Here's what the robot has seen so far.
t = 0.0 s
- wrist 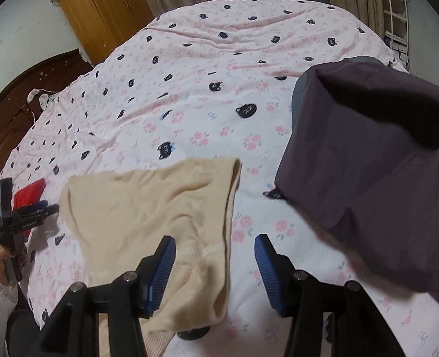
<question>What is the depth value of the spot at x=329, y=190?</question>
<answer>Depth: 5.3 inches.</answer>
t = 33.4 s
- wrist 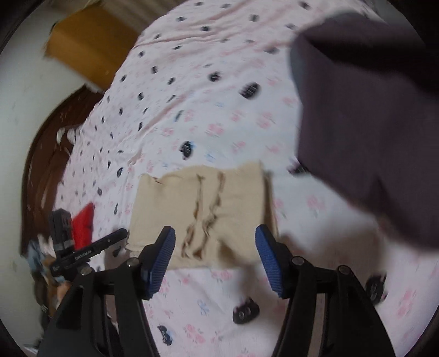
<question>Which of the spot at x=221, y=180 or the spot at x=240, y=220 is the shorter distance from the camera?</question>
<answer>The spot at x=240, y=220 is in front.</answer>
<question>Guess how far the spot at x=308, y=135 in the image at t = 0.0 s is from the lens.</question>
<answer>6.2 inches.</answer>
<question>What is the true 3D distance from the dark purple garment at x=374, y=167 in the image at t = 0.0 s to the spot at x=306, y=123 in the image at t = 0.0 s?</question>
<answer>Estimated: 2.9 inches.</answer>
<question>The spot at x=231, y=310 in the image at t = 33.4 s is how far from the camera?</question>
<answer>It's about 5.5 inches away.</answer>
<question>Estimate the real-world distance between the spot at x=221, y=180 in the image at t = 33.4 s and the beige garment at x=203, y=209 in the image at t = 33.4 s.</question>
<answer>roughly 1.6 inches</answer>
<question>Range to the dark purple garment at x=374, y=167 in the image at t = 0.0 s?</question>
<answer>Looks like 4.6 inches.</answer>
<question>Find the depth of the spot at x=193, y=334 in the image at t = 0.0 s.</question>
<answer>Depth: 4.8 inches.</answer>
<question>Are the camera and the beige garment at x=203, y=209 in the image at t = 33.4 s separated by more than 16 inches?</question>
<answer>No.</answer>
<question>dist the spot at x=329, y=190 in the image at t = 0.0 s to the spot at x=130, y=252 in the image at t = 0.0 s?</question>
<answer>Around 8.3 inches, point to point.</answer>
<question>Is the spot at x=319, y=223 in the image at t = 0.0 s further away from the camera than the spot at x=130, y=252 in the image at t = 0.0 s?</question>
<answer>No.</answer>
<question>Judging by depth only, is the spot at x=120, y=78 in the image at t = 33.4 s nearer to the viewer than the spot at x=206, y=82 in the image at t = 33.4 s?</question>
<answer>No.</answer>
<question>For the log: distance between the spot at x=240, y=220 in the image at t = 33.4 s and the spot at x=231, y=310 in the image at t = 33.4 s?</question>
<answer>Somewhere around 4.0 inches.</answer>
